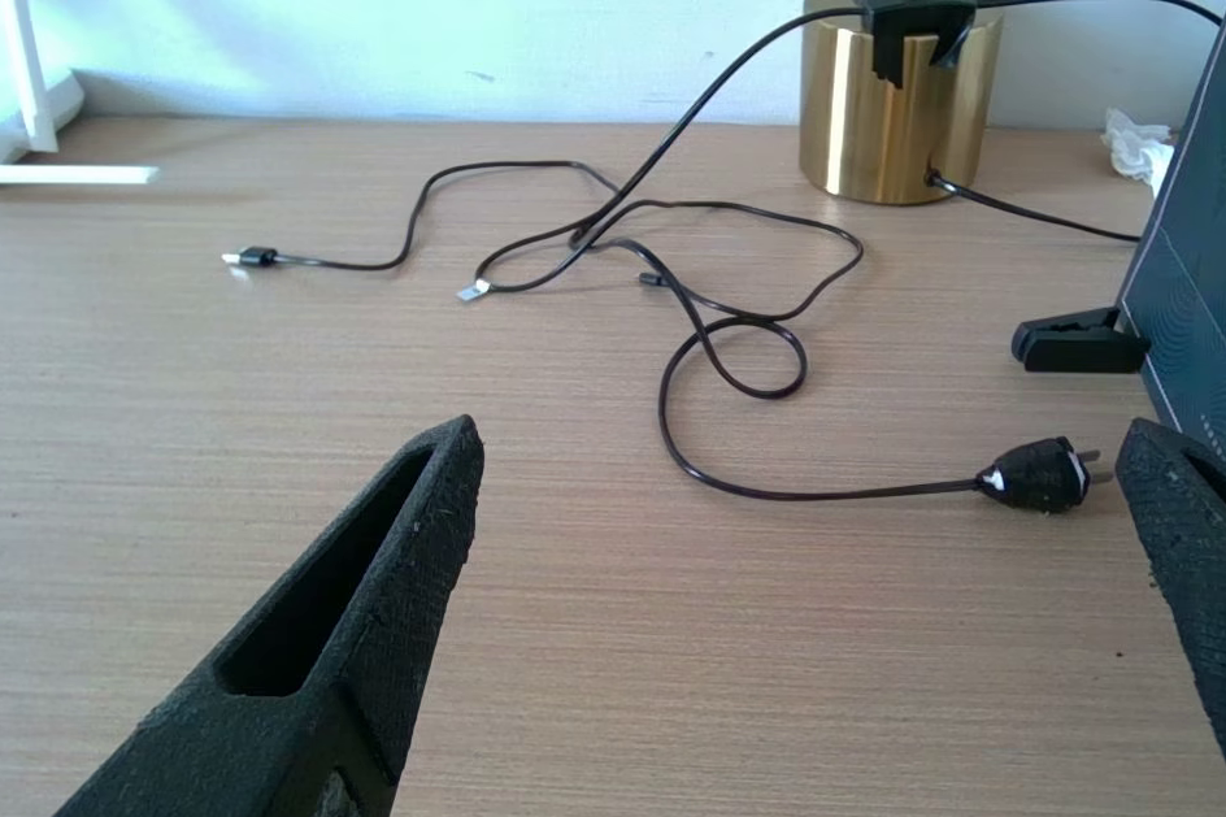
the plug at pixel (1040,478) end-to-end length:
46 mm
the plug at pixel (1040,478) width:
31 mm
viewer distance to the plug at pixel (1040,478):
349 mm
